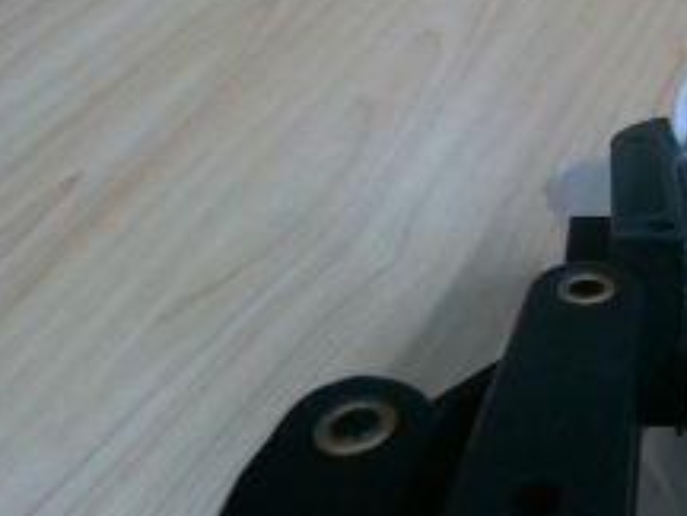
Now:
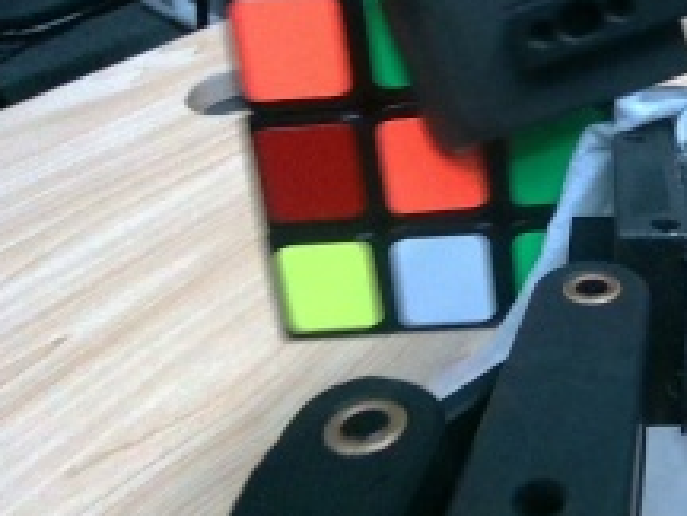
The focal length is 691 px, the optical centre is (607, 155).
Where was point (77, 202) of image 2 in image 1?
[4, 7]
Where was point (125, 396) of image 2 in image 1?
[185, 235]
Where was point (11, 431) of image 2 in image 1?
[68, 281]
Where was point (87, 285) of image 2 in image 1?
[73, 112]
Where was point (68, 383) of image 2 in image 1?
[109, 226]
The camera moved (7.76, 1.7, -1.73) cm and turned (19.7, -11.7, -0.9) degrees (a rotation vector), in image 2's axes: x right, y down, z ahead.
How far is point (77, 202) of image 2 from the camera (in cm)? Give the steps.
Same point in image 1: (4, 7)
Lens distortion: too large to triangulate
Depth ≈ 31.9 cm
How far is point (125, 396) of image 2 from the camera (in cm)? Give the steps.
Same point in image 1: (185, 235)
Lens distortion: small
Without the rotation = (185, 235) rotated by (-19.7, 11.7, 0.9) degrees = (327, 469)
Disparity in x = 327 − 125 = 202 px
Pixels from centre = 327 − 607 = -280 px
Depth = (focal length × move right − pixels from centre × move ahead) / disparity = (691 × 7.76 − (-280) × (-1.73)) / 202 = (5362.16 − 484.4) / 202 = 4877.76 / 202 = 24.1 cm
